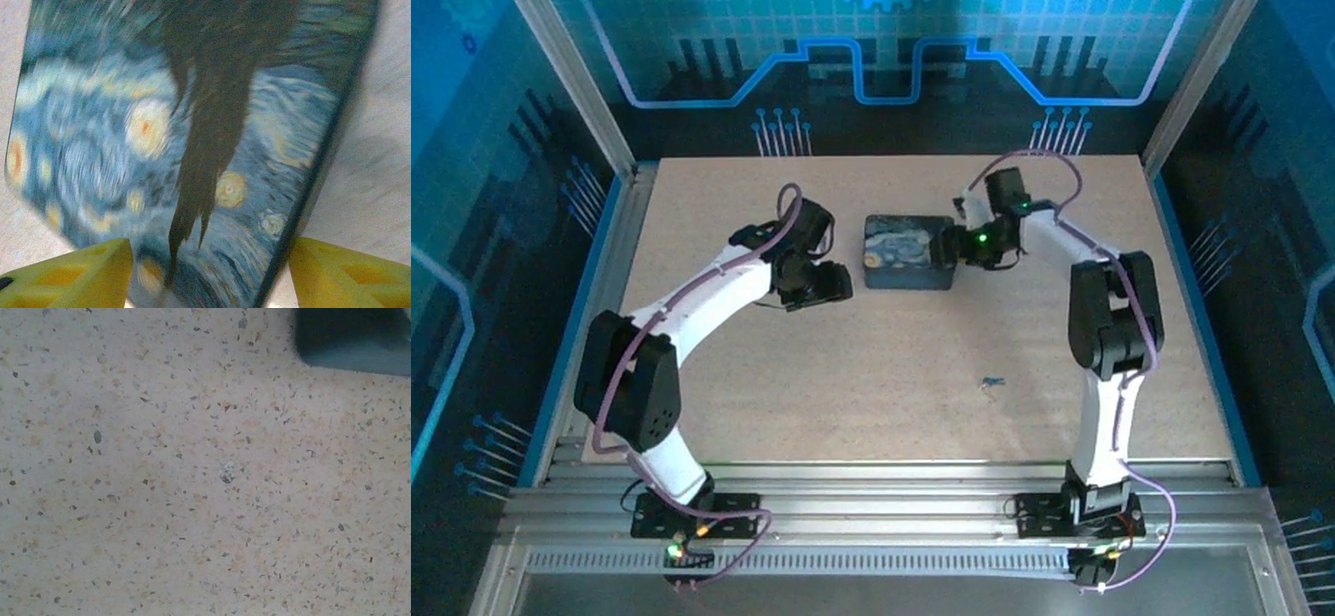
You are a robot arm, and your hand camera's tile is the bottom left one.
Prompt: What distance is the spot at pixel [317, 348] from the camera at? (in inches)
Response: The camera is 7.1 in from the spot at pixel [317, 348].

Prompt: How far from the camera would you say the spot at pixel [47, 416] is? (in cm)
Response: That's 17.7 cm.

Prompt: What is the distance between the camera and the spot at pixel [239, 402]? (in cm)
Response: Roughly 19.9 cm from the viewpoint.

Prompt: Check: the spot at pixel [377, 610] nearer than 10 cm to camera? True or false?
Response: false

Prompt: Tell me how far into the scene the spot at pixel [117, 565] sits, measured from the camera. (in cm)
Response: 19.1 cm, roughly.

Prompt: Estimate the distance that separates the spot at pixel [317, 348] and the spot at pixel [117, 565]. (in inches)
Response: Around 5.3 in.

